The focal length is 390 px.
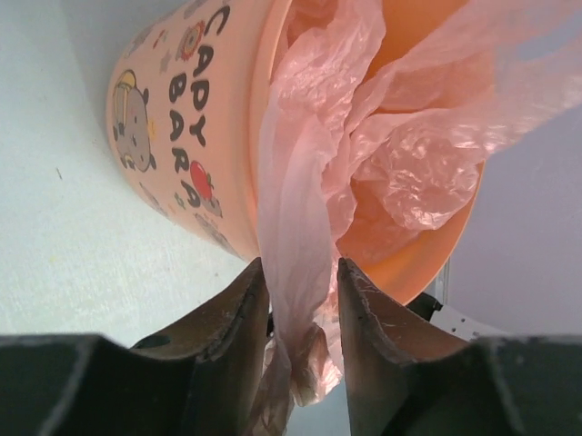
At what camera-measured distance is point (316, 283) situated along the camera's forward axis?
0.451ft

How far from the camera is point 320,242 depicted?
5.39 inches

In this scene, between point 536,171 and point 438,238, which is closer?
point 438,238

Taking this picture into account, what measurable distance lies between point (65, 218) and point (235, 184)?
0.752 ft

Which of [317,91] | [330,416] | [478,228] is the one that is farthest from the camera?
[478,228]

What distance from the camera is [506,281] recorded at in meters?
0.80

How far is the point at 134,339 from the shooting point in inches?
15.96

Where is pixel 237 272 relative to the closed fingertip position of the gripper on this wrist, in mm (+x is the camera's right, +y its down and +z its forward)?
(-69, 49, 330)

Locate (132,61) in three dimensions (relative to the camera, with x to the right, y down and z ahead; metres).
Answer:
(-0.114, -0.113, 0.285)

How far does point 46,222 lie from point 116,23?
17.9 centimetres

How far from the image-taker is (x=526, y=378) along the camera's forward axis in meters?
0.03

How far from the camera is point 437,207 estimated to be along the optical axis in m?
0.24

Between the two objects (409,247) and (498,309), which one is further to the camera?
(498,309)

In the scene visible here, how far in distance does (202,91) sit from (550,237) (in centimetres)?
74.1

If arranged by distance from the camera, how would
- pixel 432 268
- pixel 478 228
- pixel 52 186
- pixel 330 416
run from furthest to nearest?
pixel 478 228 > pixel 330 416 > pixel 52 186 > pixel 432 268

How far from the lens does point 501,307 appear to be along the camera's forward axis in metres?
0.82

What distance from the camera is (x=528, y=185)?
70.8 centimetres

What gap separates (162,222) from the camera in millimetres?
402

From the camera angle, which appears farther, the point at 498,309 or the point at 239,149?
the point at 498,309

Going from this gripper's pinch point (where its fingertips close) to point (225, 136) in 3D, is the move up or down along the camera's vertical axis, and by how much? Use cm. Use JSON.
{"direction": "up", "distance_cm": 5.6}

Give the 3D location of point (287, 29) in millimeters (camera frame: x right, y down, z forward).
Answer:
(-1, -80, 166)

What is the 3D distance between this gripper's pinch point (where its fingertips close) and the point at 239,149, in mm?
61

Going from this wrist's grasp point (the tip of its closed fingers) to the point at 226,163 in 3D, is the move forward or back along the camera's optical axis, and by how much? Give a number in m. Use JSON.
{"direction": "forward", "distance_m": 0.038}

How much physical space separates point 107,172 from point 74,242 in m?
0.07

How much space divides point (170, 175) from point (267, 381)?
6.26 inches

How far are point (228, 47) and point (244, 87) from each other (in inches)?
1.18

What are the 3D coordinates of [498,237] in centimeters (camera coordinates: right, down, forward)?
(42.6, 4.0, 78.1)
